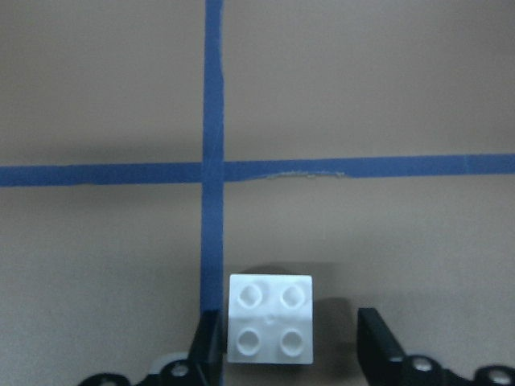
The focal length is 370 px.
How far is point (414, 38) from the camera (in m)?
0.19
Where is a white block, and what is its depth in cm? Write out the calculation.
Position in the image: (270, 305)
Opposite edges: (270, 362), (271, 275)
Size in pixels = sqrt((271 - 270)**2 + (362 - 275)**2) = 87 px
Physical size ~ 3.1 cm
Distance = focal length * physical size / size in pixels = 370 * 3.1 / 87 = 13.2 cm
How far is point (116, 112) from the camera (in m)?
0.18
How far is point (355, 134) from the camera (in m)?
0.18
